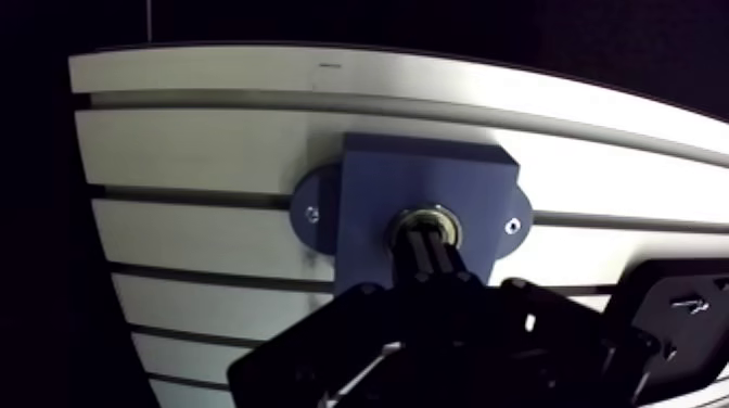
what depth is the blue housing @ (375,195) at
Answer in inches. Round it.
The depth is 7 inches.
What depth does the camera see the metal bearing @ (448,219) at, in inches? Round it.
The camera is 7 inches from the metal bearing @ (448,219).
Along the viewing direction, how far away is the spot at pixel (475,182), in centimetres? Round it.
The camera is 17 centimetres from the spot at pixel (475,182).
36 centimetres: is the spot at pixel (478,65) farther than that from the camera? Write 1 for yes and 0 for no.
0
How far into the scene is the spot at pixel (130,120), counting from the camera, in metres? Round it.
Depth: 0.18 metres.
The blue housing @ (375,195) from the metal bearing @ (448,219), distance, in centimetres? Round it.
About 3 centimetres.
